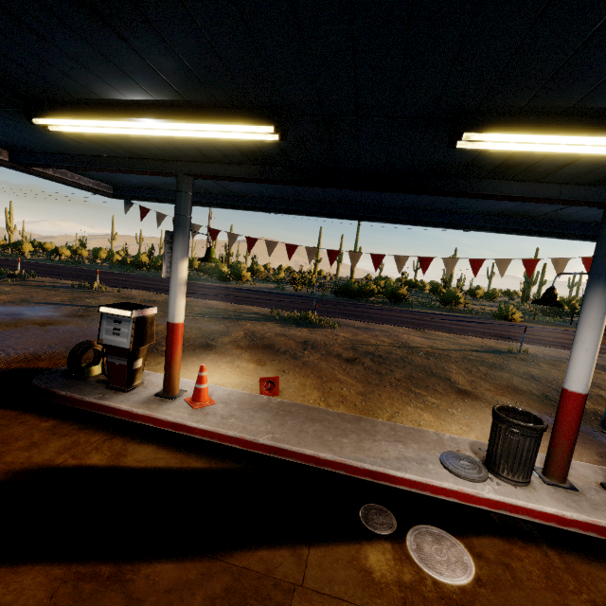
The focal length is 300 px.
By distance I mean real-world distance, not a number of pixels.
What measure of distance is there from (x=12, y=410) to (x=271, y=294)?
18959 millimetres

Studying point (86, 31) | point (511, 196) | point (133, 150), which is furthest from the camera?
point (133, 150)

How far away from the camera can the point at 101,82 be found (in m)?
2.83

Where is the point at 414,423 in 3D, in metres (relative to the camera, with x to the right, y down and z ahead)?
(2.21, 2.40, 6.02)

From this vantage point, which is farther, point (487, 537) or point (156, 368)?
point (156, 368)

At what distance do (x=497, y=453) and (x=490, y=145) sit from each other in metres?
4.02

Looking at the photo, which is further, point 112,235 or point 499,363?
point 112,235

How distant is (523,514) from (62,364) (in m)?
8.94

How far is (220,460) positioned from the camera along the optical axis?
4266mm

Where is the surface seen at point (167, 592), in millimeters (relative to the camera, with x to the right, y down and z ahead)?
(-1145, 2437, 2553)

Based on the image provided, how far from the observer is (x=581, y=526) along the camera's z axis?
12.3 feet

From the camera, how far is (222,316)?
13.2 metres

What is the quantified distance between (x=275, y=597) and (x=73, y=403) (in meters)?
4.55

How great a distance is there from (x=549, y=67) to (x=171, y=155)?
470cm

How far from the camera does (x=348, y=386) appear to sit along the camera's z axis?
7363mm

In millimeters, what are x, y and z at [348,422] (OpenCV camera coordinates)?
(812, 2119, 5359)

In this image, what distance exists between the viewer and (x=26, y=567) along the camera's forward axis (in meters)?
2.61

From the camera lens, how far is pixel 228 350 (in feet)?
28.9

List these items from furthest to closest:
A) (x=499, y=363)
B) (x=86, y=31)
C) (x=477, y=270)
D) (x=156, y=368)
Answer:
(x=499, y=363) → (x=156, y=368) → (x=477, y=270) → (x=86, y=31)

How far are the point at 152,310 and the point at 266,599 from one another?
4625mm

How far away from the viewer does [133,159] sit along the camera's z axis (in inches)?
203

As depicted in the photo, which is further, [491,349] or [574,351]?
[491,349]

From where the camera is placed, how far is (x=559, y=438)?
4.29 metres
